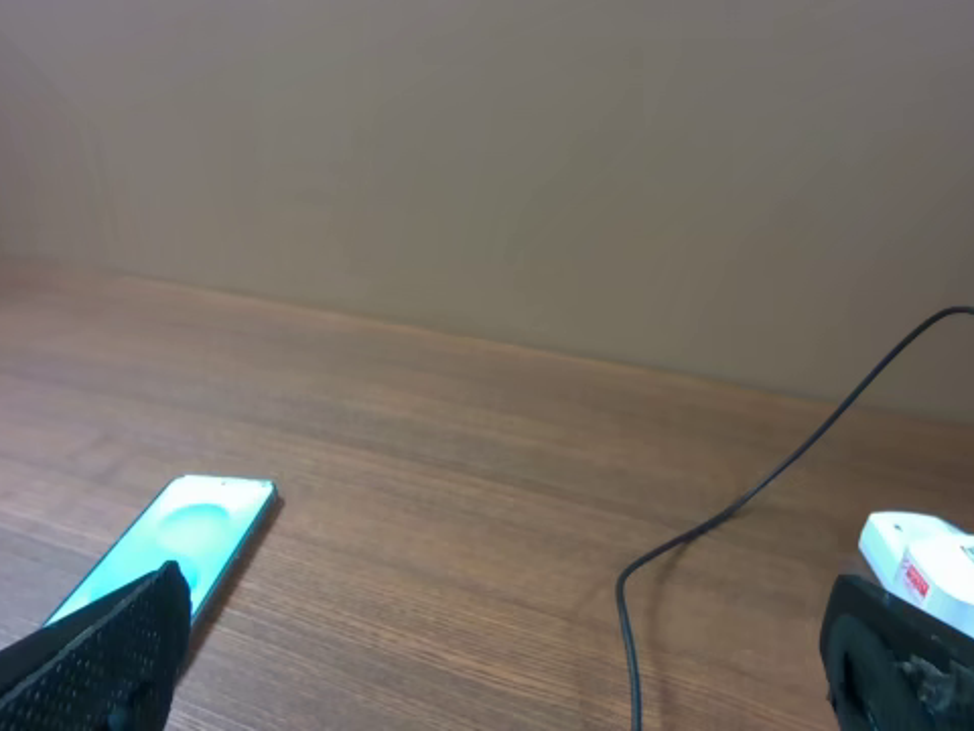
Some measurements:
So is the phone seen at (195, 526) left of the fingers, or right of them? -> left
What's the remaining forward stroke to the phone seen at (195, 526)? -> 227 mm
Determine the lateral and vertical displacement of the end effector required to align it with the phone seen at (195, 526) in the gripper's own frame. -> 179 mm to the left, then 168 mm down
